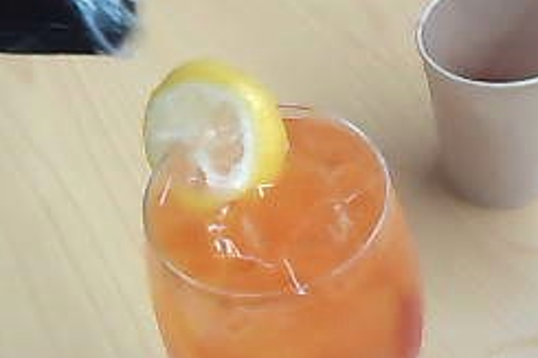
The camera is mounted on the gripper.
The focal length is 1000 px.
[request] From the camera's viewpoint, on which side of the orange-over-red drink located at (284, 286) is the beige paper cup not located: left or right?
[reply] Left
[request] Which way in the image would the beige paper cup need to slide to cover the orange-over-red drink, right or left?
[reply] Left
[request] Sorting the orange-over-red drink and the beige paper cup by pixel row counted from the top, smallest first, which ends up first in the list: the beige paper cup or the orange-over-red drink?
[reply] The beige paper cup
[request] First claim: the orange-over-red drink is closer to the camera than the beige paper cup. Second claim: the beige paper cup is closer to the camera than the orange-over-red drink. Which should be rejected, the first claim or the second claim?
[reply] The second claim
